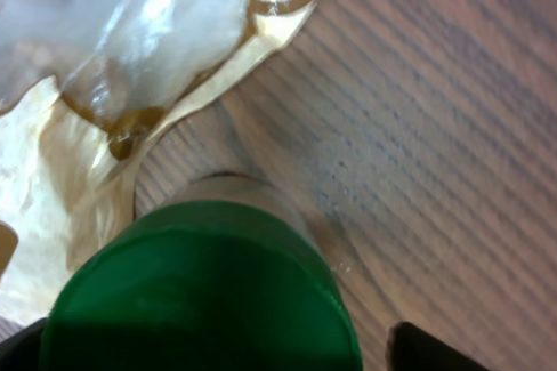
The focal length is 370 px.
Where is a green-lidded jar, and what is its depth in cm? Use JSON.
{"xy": [199, 320], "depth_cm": 7.0}
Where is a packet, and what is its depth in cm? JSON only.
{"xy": [26, 104], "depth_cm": 11.3}
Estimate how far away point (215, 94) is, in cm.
13.6
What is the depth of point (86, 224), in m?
0.132
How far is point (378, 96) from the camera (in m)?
0.141
